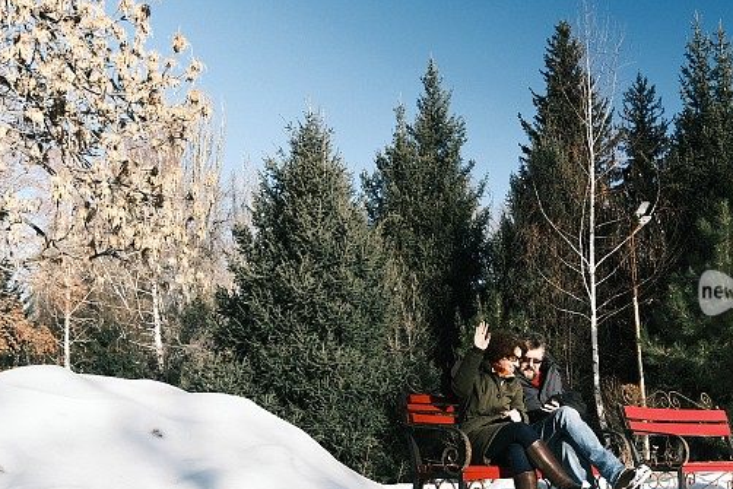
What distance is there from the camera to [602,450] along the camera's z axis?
5848 mm

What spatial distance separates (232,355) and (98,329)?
14375 millimetres

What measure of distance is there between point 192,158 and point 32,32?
1868cm

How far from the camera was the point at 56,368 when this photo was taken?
586 cm

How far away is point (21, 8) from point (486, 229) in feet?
46.9

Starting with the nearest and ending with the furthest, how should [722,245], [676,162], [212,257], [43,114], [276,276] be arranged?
[43,114] < [276,276] < [722,245] < [676,162] < [212,257]

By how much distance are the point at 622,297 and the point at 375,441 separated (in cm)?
932

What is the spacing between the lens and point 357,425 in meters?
13.4

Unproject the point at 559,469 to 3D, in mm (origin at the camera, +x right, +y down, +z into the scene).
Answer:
(1317, 1532, 5499)

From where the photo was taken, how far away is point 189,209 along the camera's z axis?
32.8ft

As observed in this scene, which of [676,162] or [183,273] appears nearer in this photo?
[183,273]

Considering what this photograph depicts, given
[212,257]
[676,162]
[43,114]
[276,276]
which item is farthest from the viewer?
[212,257]

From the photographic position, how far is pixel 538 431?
603cm

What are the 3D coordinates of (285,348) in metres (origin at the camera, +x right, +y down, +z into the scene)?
(-1.29, 1.67, 13.44)

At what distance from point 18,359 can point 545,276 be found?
16954 millimetres

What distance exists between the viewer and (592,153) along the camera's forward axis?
1742 cm

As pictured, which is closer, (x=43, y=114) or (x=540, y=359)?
(x=540, y=359)

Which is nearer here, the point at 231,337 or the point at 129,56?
the point at 129,56

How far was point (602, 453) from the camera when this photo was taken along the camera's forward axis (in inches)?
230

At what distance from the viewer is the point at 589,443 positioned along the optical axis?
5870 millimetres

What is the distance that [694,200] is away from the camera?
20856 mm

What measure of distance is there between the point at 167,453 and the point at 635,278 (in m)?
15.8

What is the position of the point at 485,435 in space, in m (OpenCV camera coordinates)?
(0.86, 1.38, 5.86)
